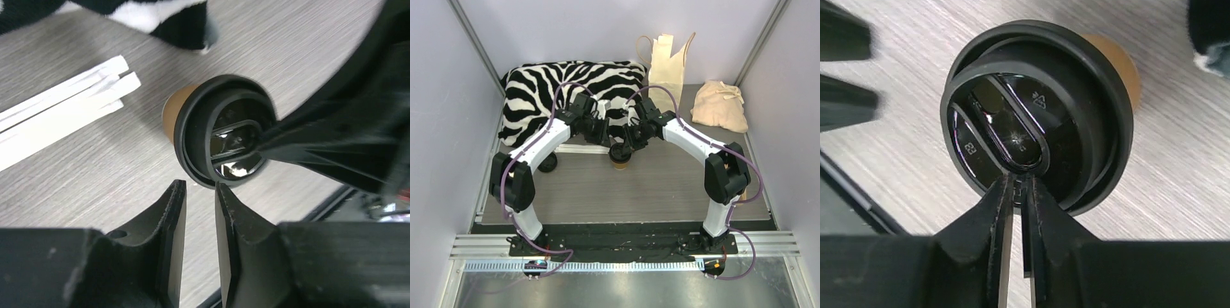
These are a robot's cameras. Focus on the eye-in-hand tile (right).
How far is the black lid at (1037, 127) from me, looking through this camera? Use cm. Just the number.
13.9
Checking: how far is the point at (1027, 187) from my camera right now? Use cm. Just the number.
13.1
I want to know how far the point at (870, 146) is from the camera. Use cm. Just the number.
36.0
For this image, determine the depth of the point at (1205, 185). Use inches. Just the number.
8.7
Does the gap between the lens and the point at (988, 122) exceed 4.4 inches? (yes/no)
yes
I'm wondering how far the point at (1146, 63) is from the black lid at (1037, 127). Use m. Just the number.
0.108
